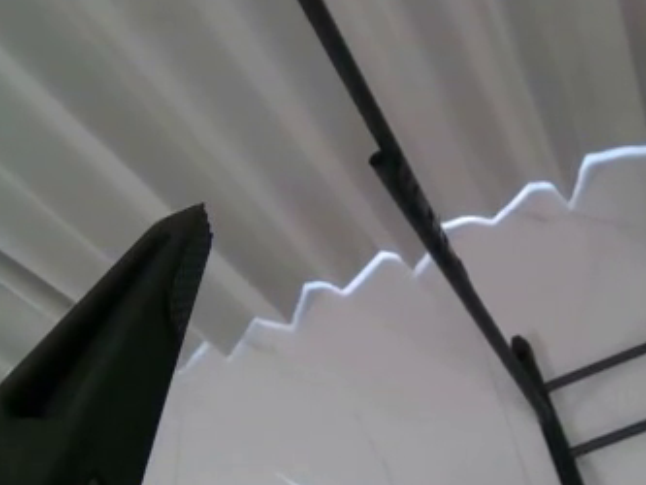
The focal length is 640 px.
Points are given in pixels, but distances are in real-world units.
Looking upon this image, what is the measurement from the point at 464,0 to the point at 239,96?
48.8cm

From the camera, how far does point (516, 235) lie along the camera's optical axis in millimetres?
1515

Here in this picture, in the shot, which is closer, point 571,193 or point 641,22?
point 641,22

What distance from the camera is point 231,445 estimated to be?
156.3 cm

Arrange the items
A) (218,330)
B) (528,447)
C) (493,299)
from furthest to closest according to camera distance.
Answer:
(218,330) → (493,299) → (528,447)

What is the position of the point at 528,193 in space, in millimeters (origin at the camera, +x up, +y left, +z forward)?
(128, -536, 1573)

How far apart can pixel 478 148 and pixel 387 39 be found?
366 mm

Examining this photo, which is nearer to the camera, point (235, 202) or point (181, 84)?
point (181, 84)

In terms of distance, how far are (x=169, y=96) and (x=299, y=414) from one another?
77.7cm

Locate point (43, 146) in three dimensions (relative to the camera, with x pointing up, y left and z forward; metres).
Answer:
(0.190, 0.542, 1.308)

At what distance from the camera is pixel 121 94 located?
127.2cm

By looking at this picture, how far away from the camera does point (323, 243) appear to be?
5.262 feet

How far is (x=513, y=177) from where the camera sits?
1.535 m

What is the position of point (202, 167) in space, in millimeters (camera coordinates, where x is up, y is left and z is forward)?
(163, 253, 1412)

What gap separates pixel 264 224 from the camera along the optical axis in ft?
5.066

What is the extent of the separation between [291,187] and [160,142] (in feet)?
0.993

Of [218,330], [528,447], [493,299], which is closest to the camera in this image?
[528,447]

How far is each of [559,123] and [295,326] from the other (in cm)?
85.1

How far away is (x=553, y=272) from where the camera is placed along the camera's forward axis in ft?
4.581

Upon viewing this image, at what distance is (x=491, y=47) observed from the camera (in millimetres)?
1282

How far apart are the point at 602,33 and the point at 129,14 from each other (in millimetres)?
950

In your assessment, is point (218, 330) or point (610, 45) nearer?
point (610, 45)

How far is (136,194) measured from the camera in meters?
1.411
